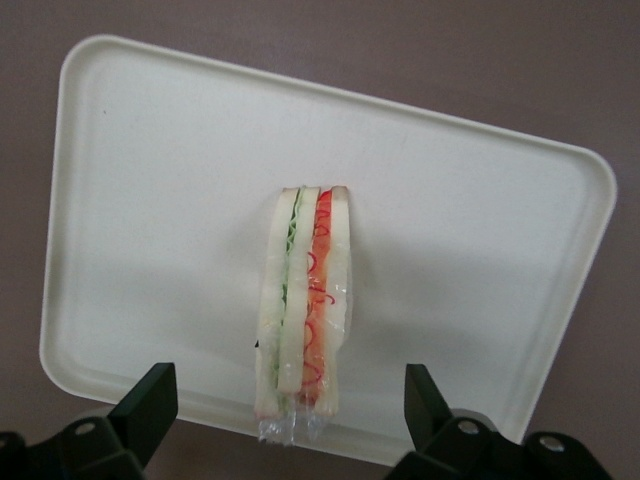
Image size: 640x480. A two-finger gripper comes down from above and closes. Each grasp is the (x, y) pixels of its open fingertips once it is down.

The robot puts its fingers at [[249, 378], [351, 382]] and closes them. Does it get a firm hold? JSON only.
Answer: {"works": true}

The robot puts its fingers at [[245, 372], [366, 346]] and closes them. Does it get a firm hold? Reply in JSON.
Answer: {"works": true}

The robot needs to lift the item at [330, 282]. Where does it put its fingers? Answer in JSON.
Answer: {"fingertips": [[230, 355], [372, 356]]}

